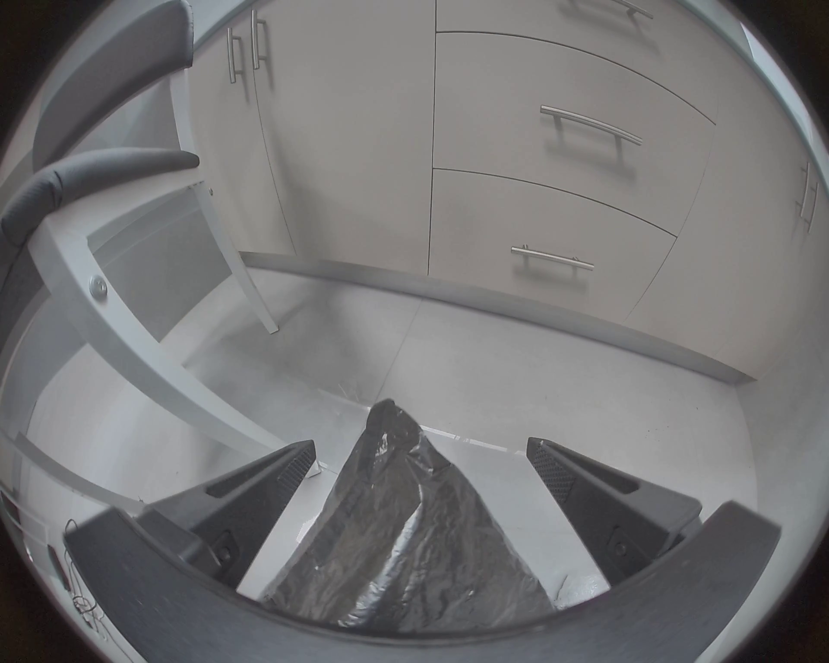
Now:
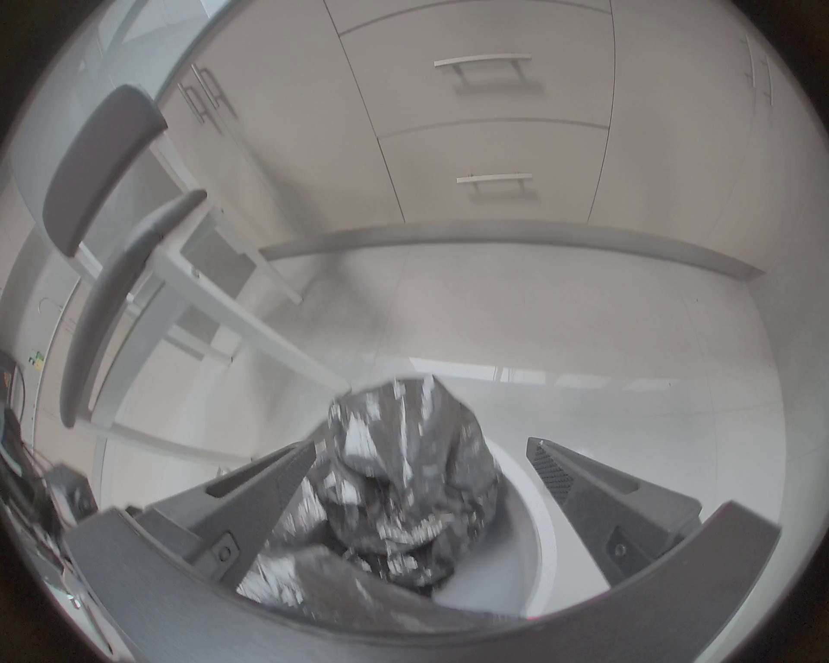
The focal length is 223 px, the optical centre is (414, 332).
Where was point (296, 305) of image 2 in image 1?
[268, 333]
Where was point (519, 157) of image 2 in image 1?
[584, 242]
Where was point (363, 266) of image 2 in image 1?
[361, 308]
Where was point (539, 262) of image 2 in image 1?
[561, 354]
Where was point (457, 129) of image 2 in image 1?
[532, 190]
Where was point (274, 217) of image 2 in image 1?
[273, 221]
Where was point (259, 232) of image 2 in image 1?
[251, 232]
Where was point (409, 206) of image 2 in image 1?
[440, 258]
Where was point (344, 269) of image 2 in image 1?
[338, 306]
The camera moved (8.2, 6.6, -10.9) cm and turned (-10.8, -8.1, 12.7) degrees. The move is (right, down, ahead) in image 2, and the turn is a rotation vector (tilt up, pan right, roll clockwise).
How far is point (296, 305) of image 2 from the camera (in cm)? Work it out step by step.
Same point in image 1: (268, 333)
Lens distortion: too large to triangulate
Depth: about 67.7 cm
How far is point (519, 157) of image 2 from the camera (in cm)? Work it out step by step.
Same point in image 1: (584, 242)
Lens distortion: too large to triangulate
Depth: about 34.0 cm
